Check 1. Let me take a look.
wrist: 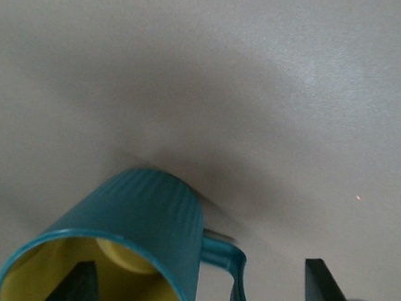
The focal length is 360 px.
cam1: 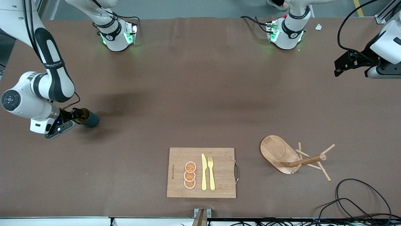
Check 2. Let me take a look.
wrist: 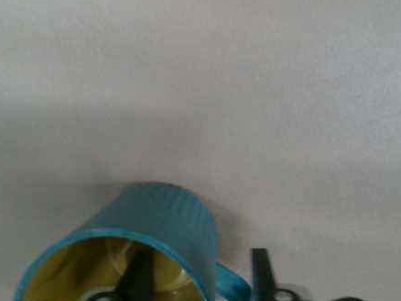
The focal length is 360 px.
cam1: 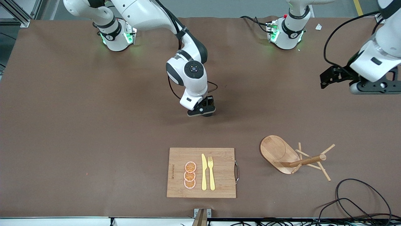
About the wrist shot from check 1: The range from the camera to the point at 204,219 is 23.2 centimetres.
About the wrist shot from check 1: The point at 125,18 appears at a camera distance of 20.9 centimetres.
